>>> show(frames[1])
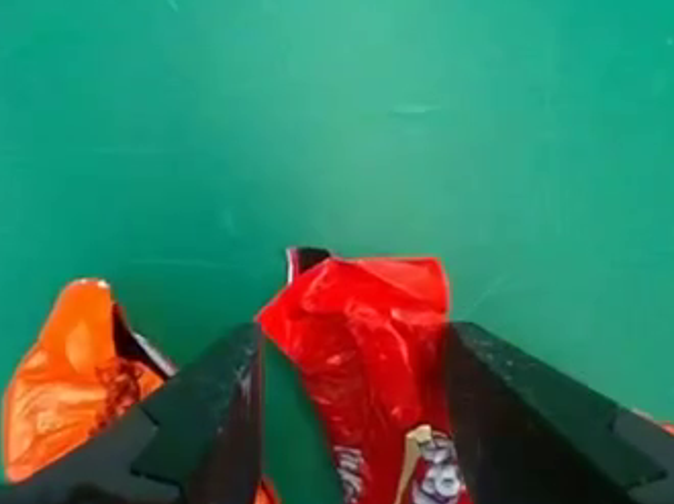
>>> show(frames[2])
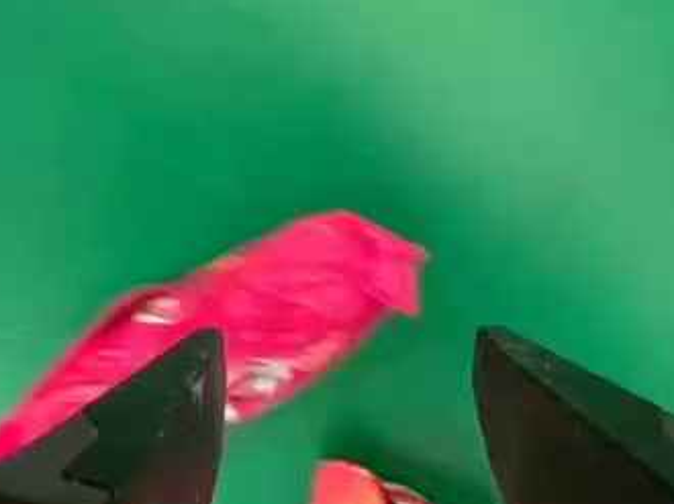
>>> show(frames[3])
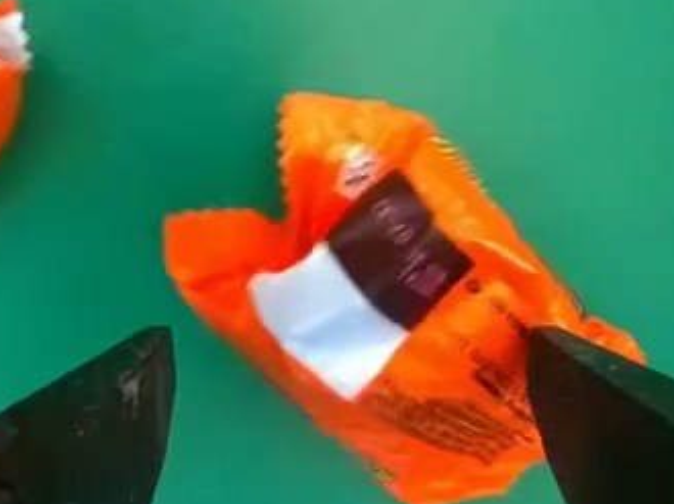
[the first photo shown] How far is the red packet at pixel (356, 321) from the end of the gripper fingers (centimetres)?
0.7 centimeters
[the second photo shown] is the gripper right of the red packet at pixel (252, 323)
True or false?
true
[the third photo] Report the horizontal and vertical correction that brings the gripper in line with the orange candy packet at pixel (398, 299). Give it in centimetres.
0.6 centimeters right / 1.2 centimeters up
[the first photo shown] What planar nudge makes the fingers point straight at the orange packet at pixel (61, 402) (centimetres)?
4.7 centimeters left / 0.5 centimeters down
